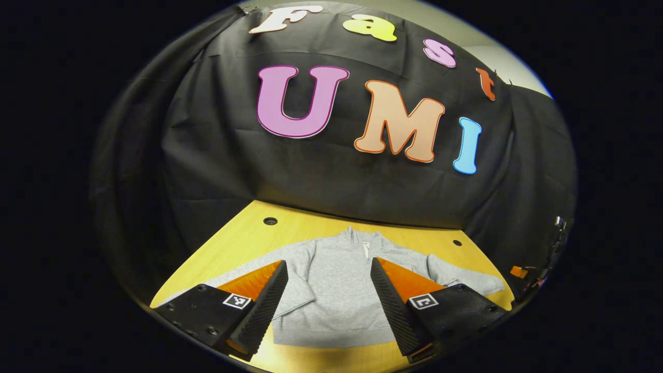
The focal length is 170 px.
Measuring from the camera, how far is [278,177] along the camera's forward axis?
23.18 inches

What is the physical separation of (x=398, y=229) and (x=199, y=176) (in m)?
0.84

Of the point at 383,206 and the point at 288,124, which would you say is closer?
the point at 288,124

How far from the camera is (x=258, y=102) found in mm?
464

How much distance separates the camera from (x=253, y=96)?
45.2 cm

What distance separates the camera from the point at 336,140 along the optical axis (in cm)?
52.1

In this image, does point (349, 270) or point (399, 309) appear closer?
point (399, 309)

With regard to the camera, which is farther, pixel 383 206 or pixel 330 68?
pixel 383 206

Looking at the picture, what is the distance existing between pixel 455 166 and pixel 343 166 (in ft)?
1.54

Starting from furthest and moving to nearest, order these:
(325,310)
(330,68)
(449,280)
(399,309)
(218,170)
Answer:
(218,170), (330,68), (449,280), (325,310), (399,309)

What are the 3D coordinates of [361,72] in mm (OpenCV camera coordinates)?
(100, -447, 417)

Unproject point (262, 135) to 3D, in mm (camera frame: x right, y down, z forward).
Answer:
(-240, -218, 517)

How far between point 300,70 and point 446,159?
656 millimetres

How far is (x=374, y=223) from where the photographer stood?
0.65 metres

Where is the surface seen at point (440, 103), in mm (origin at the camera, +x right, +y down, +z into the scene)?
(414, -375, 445)

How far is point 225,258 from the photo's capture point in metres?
0.33

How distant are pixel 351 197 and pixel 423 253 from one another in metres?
0.36

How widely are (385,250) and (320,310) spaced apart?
0.929 feet

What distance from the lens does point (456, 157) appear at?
52.6 cm

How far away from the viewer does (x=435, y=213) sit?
2.056ft

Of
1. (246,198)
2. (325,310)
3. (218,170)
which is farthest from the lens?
(246,198)

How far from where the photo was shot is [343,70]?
0.40m

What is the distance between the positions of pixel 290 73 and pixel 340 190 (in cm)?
51.2
